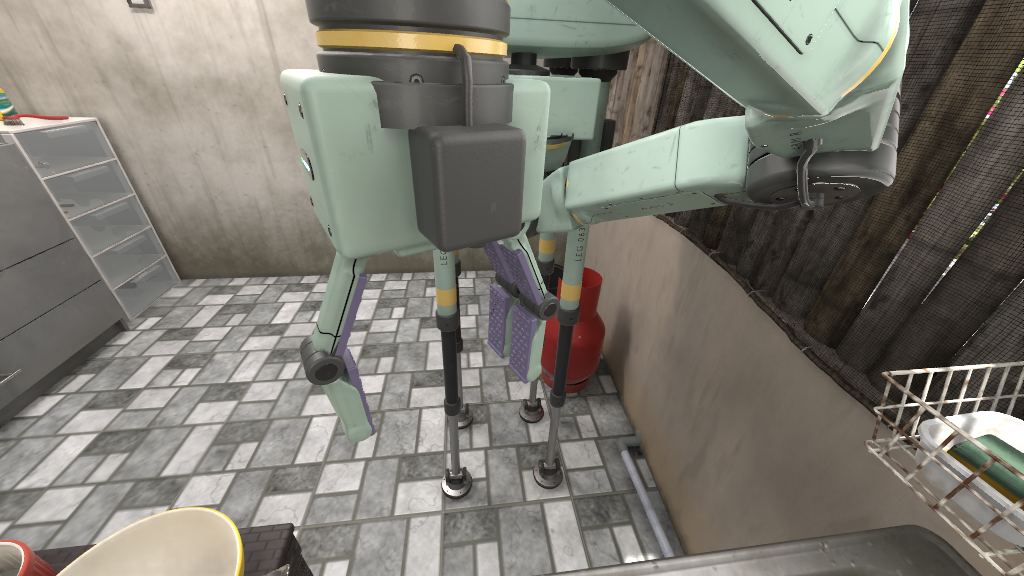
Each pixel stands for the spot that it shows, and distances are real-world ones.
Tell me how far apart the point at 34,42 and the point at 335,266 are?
8.532 feet

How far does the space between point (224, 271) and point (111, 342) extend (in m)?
0.615

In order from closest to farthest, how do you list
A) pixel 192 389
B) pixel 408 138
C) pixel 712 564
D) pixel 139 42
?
pixel 408 138 < pixel 712 564 < pixel 192 389 < pixel 139 42

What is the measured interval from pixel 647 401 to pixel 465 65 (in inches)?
51.58

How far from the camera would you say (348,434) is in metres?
0.175

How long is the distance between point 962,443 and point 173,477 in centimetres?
174.8

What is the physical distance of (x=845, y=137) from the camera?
236 millimetres

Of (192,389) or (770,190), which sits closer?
(770,190)

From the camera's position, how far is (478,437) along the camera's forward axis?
4.291 ft

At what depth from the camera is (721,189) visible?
0.340m

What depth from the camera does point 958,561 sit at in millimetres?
330

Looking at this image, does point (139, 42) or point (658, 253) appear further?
point (139, 42)

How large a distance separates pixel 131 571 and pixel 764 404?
36.69 inches

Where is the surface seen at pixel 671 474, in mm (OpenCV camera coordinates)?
(477, 557, 1079)

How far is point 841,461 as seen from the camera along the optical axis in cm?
56.5

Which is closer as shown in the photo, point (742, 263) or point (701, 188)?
point (701, 188)

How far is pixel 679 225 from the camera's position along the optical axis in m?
1.068

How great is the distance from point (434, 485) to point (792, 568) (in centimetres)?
104.1

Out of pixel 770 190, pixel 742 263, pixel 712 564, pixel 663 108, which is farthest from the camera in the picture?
pixel 663 108

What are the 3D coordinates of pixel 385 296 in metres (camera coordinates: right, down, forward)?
(-0.725, 0.049, 2.070)

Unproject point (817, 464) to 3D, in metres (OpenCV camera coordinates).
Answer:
(0.512, 0.296, 0.605)

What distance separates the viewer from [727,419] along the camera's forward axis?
82.9 centimetres

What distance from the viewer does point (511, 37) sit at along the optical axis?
46.9 centimetres
